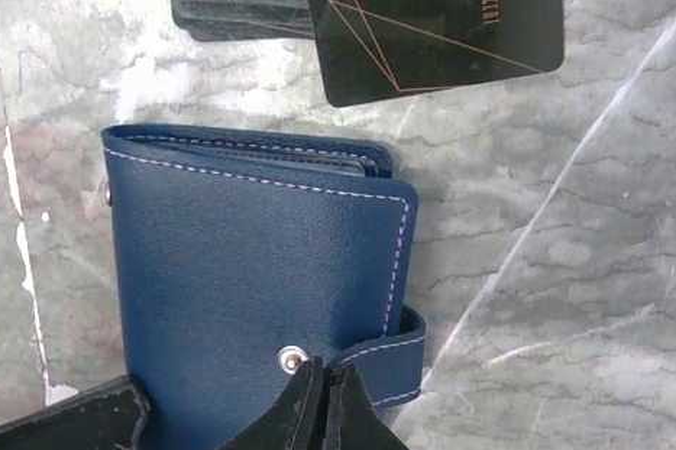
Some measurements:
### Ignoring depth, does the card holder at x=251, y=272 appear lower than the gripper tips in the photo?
No

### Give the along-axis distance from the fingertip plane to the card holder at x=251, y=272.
2.3 cm

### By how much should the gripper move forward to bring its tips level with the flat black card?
5.3 cm

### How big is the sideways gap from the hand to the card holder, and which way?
Left: 2.0 cm

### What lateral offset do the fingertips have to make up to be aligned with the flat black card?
Right: 2.4 cm

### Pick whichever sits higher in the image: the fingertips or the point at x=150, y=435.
The fingertips

